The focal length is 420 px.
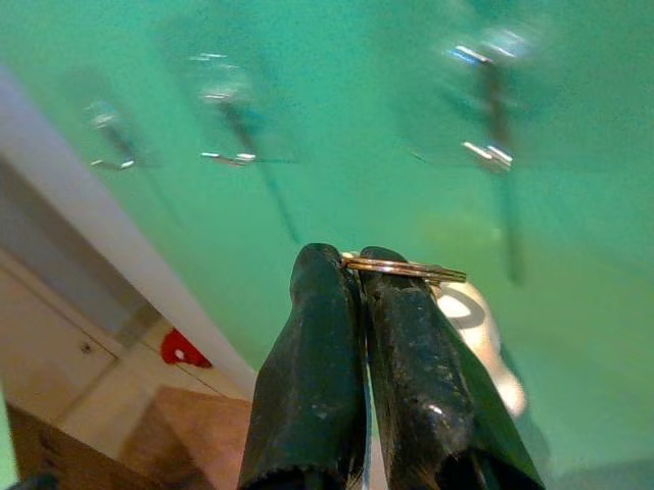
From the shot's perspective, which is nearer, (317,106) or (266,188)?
(317,106)

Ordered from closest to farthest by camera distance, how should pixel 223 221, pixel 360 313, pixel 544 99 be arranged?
pixel 360 313, pixel 544 99, pixel 223 221

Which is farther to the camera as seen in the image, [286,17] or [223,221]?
[223,221]

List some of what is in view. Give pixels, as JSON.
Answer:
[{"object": "thin brass ring", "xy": [404, 267]}]

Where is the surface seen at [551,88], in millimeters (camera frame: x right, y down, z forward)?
(54, -36, 98)

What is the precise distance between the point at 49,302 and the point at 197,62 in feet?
3.094

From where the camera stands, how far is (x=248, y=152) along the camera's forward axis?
0.182m

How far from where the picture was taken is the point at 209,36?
147 mm

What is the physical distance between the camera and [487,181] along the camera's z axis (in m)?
0.125

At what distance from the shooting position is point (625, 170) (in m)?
0.101

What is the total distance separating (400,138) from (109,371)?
1053 millimetres

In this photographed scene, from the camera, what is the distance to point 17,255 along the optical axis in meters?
0.856

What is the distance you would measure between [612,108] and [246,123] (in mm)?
124

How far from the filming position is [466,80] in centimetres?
10.8

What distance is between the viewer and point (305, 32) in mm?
126

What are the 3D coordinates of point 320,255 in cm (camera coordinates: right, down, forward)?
(-0.1, 0.3, 8.7)

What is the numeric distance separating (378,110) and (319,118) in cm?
2.5

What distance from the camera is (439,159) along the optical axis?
0.427 feet
